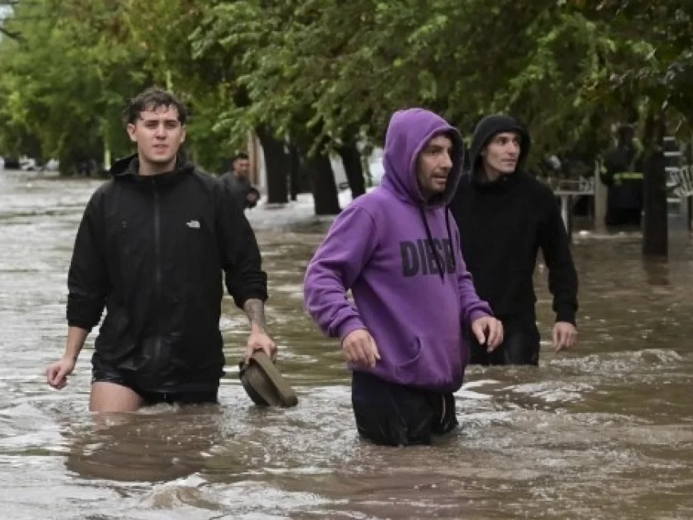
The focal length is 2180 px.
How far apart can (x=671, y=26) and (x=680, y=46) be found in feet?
0.63

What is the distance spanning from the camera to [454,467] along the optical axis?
28.7 ft

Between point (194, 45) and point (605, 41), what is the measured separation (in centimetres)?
1155

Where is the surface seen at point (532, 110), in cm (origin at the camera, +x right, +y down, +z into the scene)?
(185, -149, 2170)

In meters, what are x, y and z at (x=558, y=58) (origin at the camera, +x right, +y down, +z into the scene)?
(1.97, -1.87, 20.31)

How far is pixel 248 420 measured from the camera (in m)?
10.2

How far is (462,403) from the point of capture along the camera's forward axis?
1113cm

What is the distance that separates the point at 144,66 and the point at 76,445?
33.5 meters

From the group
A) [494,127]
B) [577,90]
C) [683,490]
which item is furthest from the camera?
[577,90]

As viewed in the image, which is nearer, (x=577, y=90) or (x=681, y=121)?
(x=681, y=121)

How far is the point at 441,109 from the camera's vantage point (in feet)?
79.2

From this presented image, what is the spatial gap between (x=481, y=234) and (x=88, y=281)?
2.50 metres

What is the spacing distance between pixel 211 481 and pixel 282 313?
965cm

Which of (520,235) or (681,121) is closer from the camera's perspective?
(520,235)

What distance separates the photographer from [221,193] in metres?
9.58

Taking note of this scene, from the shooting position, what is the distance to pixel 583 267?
2483cm

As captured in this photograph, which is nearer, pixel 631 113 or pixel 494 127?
pixel 494 127

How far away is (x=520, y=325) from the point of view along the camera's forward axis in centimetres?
1133

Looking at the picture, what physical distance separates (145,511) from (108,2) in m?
31.4

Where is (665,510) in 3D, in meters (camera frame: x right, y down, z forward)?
(1.15, 0.90, 7.87)

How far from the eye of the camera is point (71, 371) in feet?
31.0

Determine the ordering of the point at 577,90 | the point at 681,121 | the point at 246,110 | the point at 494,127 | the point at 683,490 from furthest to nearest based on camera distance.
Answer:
the point at 246,110
the point at 577,90
the point at 681,121
the point at 494,127
the point at 683,490

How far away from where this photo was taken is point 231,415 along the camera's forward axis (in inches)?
404
